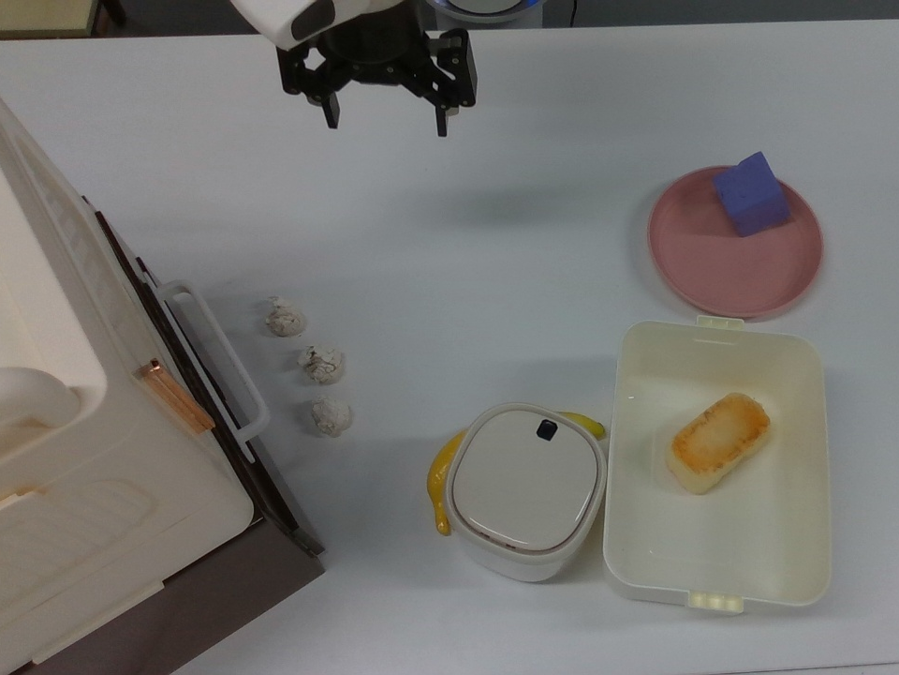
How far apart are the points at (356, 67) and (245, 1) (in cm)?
12.1
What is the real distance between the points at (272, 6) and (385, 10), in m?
0.081
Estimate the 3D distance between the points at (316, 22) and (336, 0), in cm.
2.0
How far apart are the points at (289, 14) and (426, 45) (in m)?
0.135
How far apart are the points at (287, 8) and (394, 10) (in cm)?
8.4
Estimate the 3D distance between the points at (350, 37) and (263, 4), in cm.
7.6
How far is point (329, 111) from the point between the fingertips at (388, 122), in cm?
5.1
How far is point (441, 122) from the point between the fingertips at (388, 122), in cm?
5.3
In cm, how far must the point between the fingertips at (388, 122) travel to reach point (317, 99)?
6.2
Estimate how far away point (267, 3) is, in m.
0.515
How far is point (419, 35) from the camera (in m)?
0.621
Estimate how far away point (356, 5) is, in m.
0.540
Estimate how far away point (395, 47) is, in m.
0.599
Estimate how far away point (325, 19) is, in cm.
53.8
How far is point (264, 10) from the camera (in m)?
0.514
